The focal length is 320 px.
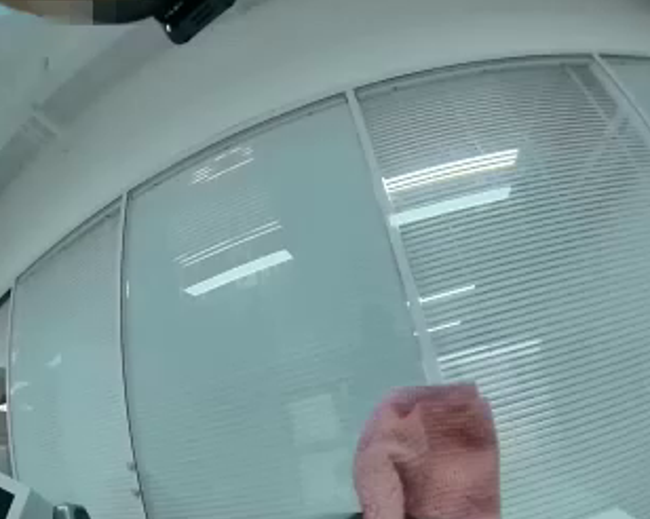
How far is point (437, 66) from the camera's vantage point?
132.1cm

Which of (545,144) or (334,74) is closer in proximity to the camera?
(545,144)

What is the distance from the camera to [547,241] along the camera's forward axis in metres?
0.865

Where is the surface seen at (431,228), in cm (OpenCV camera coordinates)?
(33.3, -10.7, 99.7)

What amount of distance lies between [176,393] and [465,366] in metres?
0.954

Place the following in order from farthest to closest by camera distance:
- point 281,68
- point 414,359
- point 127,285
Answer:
point 281,68, point 127,285, point 414,359

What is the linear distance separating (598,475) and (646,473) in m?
0.166

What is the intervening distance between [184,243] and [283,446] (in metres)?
0.863

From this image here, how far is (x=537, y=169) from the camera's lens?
0.993 m

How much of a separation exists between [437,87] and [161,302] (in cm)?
140.4

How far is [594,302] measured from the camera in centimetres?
73.6

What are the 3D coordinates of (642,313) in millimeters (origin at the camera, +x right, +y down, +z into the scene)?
(944, 99, 670)

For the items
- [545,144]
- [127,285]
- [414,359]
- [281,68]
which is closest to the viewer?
[414,359]

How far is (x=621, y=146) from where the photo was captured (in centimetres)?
94.6

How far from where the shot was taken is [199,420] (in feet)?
3.089

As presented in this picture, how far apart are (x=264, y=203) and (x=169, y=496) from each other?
1091 millimetres

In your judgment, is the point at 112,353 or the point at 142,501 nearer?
the point at 142,501

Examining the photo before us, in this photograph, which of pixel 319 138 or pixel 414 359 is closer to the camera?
pixel 414 359

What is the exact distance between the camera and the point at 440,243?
3.165 ft

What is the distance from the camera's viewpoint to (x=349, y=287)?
0.977m

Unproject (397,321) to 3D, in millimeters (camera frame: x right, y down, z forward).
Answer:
(207, 174, 885)

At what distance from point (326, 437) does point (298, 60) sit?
169.9 cm

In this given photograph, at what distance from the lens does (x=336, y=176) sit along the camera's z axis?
118.5cm
